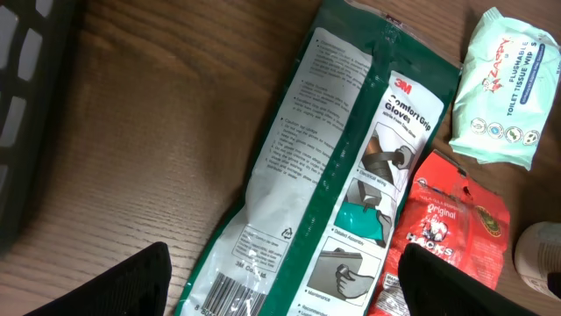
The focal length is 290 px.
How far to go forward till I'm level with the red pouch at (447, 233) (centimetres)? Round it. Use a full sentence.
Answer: Ignoring sideways offset, the red pouch at (447, 233) is ahead of the fingertips along the gripper's axis by 10 centimetres.
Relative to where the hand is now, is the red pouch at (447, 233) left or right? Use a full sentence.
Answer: The lateral correction needed for the red pouch at (447, 233) is to the right.
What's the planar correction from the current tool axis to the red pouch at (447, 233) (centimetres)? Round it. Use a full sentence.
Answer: To line the gripper up with the red pouch at (447, 233) in its own frame, it should move 13 centimetres to the right and 7 centimetres down.
